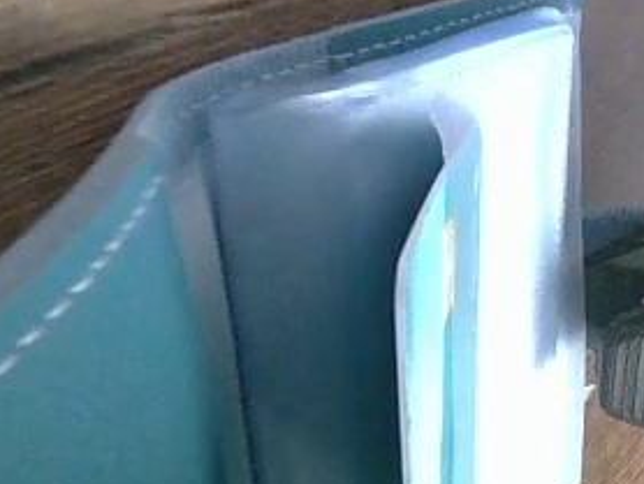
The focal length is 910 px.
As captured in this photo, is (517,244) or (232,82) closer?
(232,82)

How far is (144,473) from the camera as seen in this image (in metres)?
0.086

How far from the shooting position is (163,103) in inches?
3.52

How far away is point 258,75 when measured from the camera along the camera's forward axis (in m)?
0.098

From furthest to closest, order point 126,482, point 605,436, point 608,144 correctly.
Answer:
1. point 605,436
2. point 608,144
3. point 126,482

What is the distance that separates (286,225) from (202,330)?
0.044 feet

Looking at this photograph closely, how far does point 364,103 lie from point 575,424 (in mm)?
83

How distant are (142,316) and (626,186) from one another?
0.129 m

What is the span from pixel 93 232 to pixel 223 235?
0.015m

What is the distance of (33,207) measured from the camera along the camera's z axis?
0.082 metres

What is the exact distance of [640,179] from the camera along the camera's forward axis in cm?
19.0

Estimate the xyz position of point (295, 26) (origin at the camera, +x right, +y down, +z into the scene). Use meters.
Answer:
(-0.003, -0.023, 0.103)

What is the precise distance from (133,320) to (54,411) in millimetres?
11

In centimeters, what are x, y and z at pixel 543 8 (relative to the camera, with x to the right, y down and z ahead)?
(3.4, -3.6, 14.0)

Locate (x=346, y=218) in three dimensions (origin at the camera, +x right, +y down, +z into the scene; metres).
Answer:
(0.003, -0.002, 0.097)

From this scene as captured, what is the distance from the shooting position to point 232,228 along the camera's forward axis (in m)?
0.093

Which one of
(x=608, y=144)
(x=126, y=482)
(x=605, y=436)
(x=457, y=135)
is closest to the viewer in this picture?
(x=126, y=482)

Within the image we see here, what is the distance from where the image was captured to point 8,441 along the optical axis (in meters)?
0.075

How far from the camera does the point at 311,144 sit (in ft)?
0.306

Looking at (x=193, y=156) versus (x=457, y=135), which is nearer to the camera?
(x=193, y=156)

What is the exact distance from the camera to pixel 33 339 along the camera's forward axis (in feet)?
0.251

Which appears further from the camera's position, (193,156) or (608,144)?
(608,144)
